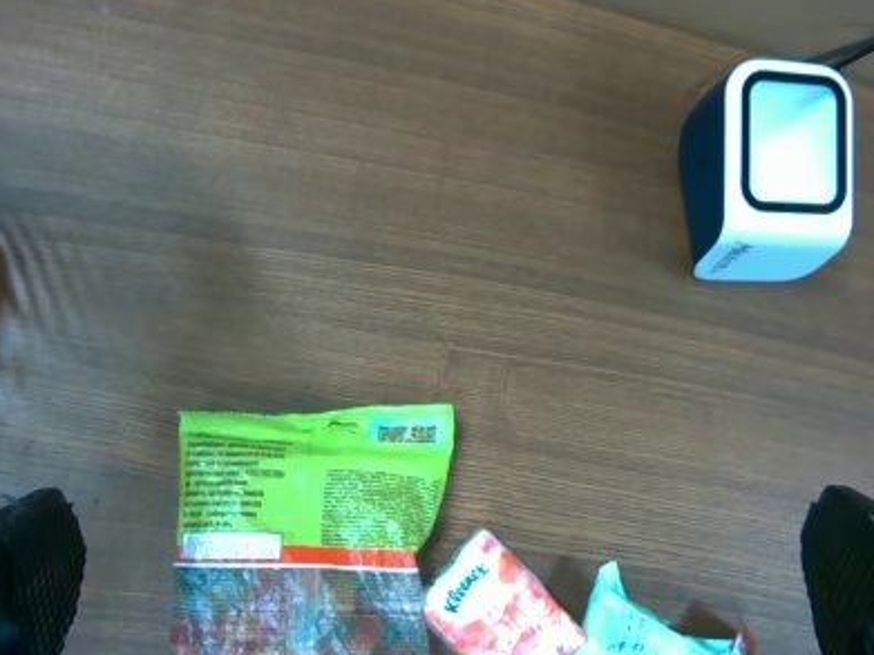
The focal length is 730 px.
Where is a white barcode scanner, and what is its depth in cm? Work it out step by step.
Location: (765, 144)
Edges: (686, 122), (852, 169)
Apparent size = √((852 − 686)² + (169 − 122)²) = 173 px
Real size ≈ 10.4 cm
Depth = focal length × real size ÷ apparent size = 730 × 10.4 ÷ 173 = 43.9 cm
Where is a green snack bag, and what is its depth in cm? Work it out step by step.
Location: (314, 490)
Edges: (177, 538), (423, 538)
Apparent size = 423 − 177 = 246 px
Real size ≈ 12.0 cm
Depth = focal length × real size ÷ apparent size = 730 × 12.0 ÷ 246 = 35.6 cm
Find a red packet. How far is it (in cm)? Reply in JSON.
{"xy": [497, 615], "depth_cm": 35.5}
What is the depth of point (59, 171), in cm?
42.3
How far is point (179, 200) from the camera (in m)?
0.431
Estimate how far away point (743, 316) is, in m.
0.477
